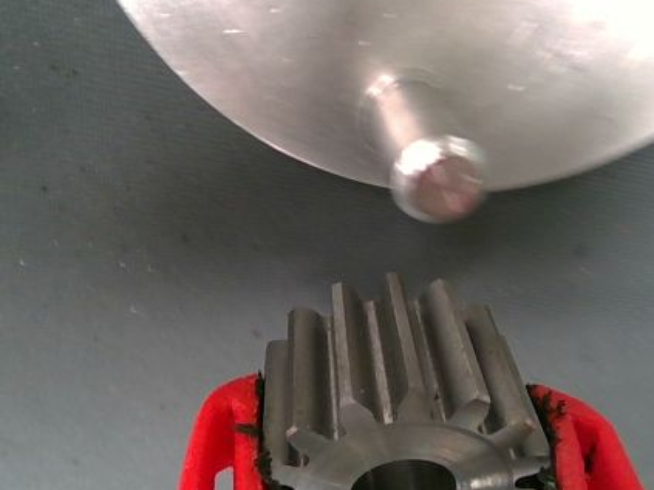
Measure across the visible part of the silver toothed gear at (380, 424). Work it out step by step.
Physical span ≈ 3.6 cm
Edge pixels: (265, 441), (530, 404)
Span in pixels = √((530 − 265)² + (441 − 404)²) = 268 px
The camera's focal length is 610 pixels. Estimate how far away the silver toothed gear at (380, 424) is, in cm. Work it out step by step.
Distance = focal length × physical span / span in pixels = 610 × 3.6 / 268 = 8.2 cm
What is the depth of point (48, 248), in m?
0.126
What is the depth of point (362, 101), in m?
0.108
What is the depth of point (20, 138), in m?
0.111
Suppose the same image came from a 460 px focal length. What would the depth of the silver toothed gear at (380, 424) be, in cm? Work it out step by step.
Distance = focal length × physical span / span in pixels = 460 × 3.6 / 268 = 6.2 cm
